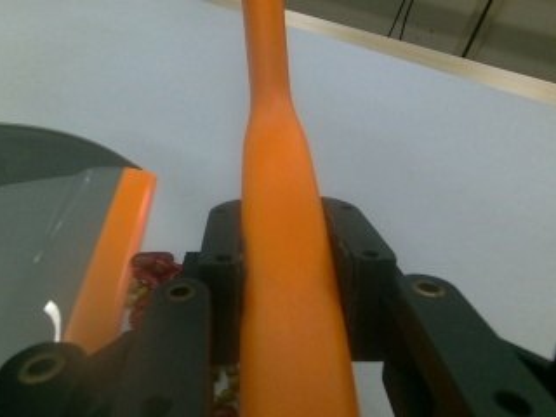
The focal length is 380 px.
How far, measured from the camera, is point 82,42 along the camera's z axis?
30.4 centimetres

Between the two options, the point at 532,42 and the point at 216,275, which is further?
the point at 532,42

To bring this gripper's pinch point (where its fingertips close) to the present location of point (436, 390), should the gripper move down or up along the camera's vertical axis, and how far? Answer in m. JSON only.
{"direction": "down", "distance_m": 0.019}

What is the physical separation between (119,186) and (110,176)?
0.010m

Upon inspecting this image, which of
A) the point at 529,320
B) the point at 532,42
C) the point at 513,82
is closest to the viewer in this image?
the point at 529,320

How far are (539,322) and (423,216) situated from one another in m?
0.066

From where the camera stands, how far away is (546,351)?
15.3 centimetres

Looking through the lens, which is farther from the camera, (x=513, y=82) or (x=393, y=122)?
(x=513, y=82)

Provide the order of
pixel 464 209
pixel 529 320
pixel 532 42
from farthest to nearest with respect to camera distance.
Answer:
pixel 532 42 > pixel 464 209 > pixel 529 320

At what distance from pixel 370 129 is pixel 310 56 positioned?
0.358 ft

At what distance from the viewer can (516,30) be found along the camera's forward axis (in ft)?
3.925

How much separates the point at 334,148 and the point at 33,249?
17.1 centimetres

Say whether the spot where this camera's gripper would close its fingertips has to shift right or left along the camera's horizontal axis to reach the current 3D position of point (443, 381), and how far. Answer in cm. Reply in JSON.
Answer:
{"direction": "right", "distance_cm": 2.3}

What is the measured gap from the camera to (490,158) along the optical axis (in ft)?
0.806

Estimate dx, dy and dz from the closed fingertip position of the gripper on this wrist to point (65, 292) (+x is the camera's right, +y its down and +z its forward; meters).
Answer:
(-0.085, 0.028, 0.032)

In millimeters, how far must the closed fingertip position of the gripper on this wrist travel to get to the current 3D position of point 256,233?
21

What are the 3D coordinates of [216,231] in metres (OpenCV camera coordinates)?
(-0.015, 0.006, 0.091)

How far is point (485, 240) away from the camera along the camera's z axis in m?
0.195

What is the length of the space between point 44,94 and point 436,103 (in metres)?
0.280

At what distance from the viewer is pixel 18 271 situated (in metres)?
0.149

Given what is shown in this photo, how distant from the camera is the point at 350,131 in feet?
0.820

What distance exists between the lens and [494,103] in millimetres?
299

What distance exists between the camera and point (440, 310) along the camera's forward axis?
6.6 centimetres

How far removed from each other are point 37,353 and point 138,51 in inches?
11.78

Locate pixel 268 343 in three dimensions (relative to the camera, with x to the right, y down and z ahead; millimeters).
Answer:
(-2, 26, 72)

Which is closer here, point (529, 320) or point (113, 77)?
point (529, 320)

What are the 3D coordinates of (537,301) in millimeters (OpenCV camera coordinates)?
(112, 40, 173)
